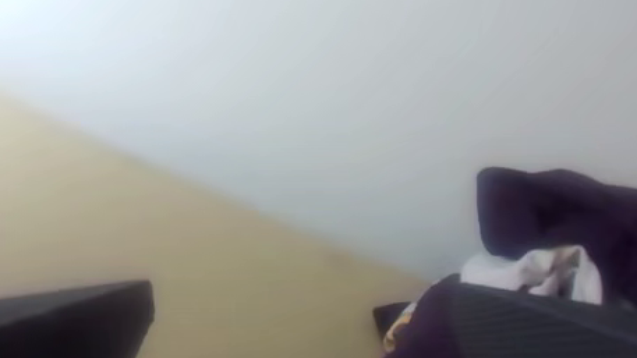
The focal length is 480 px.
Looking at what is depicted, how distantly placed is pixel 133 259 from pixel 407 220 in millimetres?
392

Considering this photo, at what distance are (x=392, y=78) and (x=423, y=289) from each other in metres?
0.28

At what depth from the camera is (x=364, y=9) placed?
0.61m

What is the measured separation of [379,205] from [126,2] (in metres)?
0.52

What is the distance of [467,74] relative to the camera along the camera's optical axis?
60.5 centimetres

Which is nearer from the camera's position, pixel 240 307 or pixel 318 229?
pixel 240 307

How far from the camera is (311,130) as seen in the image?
673 mm

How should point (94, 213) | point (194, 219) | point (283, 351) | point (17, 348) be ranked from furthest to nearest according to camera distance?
point (194, 219), point (94, 213), point (283, 351), point (17, 348)

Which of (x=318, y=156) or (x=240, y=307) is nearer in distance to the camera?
(x=240, y=307)

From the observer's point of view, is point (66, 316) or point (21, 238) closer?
point (66, 316)

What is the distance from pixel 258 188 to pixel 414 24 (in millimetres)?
328

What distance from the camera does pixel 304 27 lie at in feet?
2.10

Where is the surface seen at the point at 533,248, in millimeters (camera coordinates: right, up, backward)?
(148, -48, -304)

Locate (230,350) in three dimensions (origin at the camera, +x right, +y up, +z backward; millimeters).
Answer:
(-68, -134, -352)

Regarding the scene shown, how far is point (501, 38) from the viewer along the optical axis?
58.4cm

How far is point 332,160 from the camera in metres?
0.68

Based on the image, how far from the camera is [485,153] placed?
625 mm

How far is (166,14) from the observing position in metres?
0.68

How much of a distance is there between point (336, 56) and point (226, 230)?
0.28m

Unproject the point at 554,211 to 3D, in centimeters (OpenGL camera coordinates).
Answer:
(16.2, -2.2, -30.1)

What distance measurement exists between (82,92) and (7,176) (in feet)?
1.11

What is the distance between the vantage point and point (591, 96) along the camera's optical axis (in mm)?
573

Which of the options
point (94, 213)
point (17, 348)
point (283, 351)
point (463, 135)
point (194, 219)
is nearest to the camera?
point (17, 348)
